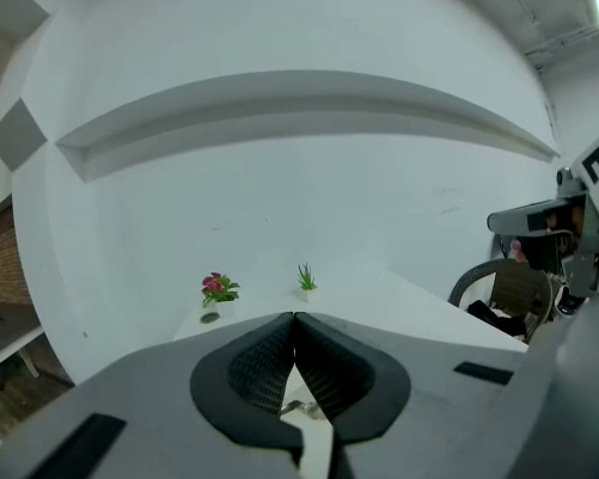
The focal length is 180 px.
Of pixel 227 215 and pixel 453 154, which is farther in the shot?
pixel 453 154

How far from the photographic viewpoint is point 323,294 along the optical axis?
25.27 inches

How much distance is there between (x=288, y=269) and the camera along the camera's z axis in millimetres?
683

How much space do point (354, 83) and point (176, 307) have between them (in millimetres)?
1100

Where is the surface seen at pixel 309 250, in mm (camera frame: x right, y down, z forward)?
(36, 41, 686)

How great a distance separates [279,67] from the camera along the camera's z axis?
39.8 centimetres

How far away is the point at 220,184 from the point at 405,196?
0.766 m

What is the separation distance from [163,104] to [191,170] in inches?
9.90

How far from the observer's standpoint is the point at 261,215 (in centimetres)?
63.1

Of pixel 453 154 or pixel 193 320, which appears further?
pixel 453 154

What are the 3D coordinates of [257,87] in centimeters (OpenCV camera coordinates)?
(-13.5, -50.0, 47.2)

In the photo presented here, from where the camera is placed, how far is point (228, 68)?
0.372m

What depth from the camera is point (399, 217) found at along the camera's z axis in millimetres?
740

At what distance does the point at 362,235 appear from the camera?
71.9 centimetres

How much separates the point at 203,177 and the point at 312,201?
0.405 metres

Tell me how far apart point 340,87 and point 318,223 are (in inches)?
20.54

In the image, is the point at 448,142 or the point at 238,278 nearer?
the point at 238,278

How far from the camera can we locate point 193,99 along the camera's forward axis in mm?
444

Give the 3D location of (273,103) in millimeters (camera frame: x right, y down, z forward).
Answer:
(-95, -508, 565)

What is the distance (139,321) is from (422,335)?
3.395 ft

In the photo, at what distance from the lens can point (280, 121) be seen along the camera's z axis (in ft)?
1.915
